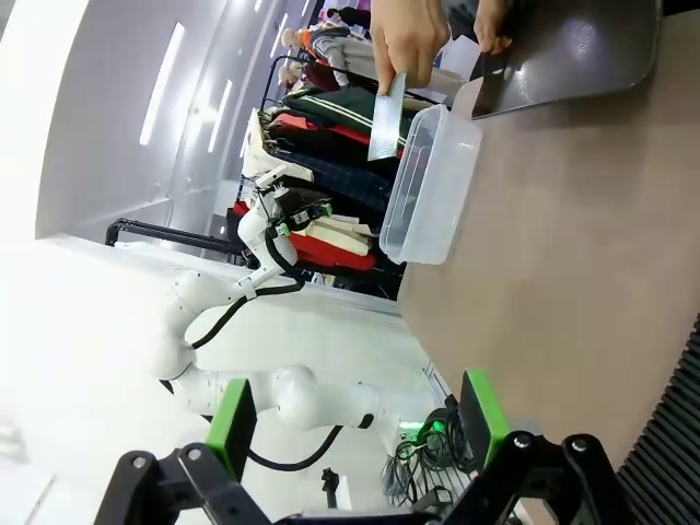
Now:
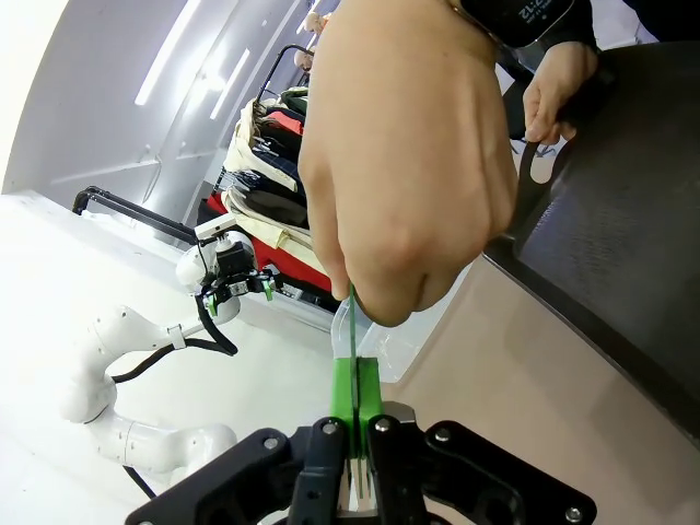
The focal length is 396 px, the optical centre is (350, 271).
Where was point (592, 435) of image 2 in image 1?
[583, 187]
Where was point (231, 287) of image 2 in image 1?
[295, 217]
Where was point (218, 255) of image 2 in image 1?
[277, 200]
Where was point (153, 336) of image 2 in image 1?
[227, 290]
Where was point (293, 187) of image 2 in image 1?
[310, 177]
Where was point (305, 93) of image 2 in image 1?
[304, 92]
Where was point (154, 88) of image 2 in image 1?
[155, 127]
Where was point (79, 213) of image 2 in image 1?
[112, 245]
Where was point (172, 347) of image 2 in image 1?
[245, 298]
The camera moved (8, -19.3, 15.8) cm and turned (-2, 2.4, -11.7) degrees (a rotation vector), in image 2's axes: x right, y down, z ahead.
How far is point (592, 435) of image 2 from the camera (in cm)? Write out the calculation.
Match in image 1: (583, 187)
Lens distortion: too large to triangulate
Depth ≈ 26.1 cm
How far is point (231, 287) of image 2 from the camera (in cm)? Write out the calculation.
Match in image 1: (295, 217)
Lens distortion: small
Without the rotation = (295, 217) rotated by (2, -2.4, 11.7) degrees = (291, 191)
Disparity in y = 191 − 287 = -96 px
Pixels from centre = 191 − 271 = -80 px
Depth = (focal length × move down − pixels from centre × move ahead) ÷ disparity = (396 × (-19.3) − (-80) × 15.8) ÷ (-96) = (-7642.8 − (-1264)) ÷ (-96) = -6378.8 ÷ (-96) = 66.4 cm
